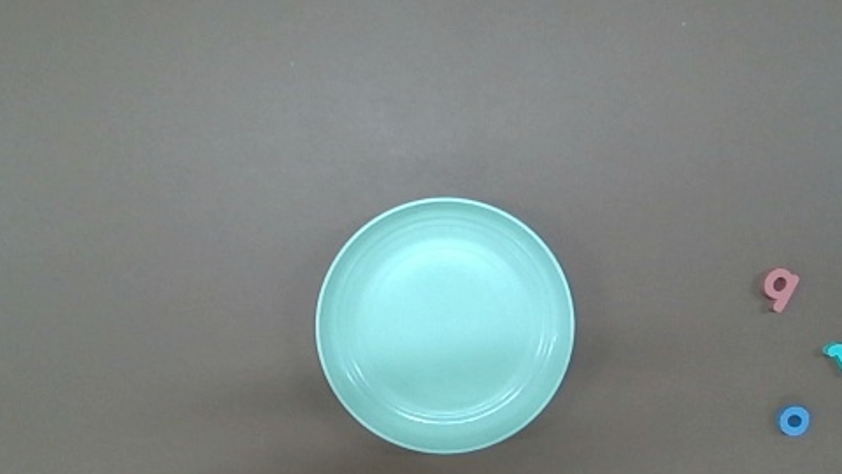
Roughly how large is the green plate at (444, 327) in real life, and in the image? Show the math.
Real size: about 19.6 cm
Edge pixels: (316, 325), (572, 325)
Apparent size = 572 - 316 = 256 px
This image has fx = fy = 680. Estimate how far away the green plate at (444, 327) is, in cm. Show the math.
Distance = focal length * real size / apparent size = 680 * 19.6 / 256 = 52.1 cm
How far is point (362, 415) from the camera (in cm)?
53.0
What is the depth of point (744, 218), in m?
0.54
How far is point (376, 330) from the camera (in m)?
0.54
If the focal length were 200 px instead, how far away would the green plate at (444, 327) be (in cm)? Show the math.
Distance = focal length * real size / apparent size = 200 * 19.6 / 256 = 15.3 cm
